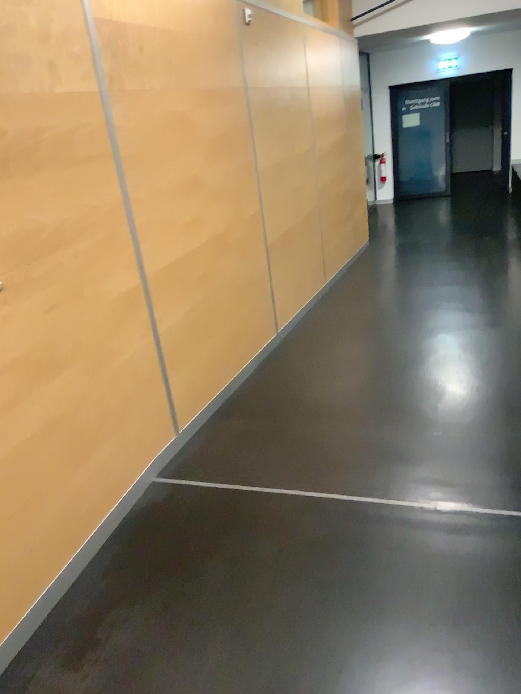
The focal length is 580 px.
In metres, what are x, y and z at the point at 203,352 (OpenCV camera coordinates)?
(-0.29, 0.07, 3.02)

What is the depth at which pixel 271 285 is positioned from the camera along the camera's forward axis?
4086mm

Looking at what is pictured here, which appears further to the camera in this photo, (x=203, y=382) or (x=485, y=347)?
(x=485, y=347)

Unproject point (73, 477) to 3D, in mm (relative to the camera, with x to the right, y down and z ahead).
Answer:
(-644, 478, 1997)

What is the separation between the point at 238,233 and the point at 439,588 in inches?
91.9

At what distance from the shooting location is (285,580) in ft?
6.10

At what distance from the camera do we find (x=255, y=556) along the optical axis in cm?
198

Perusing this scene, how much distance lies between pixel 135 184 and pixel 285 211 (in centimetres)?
214

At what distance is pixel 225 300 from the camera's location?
3.30 m

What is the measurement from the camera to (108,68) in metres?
2.18

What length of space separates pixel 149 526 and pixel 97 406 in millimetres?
504

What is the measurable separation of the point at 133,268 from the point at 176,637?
1374 millimetres

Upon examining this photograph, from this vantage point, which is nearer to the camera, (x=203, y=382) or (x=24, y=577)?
(x=24, y=577)

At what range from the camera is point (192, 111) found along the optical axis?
9.44ft

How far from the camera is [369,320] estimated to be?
4438 mm

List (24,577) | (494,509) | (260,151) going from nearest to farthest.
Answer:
(24,577), (494,509), (260,151)

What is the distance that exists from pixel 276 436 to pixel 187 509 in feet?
2.09

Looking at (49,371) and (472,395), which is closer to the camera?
(49,371)

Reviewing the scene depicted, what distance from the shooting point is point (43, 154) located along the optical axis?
72.8 inches

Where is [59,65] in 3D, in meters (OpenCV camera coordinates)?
(-0.66, -0.91, 1.92)

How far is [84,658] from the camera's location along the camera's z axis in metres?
1.68

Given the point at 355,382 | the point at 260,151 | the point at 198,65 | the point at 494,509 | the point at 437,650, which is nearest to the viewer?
the point at 437,650

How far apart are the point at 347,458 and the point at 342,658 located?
1.00 meters
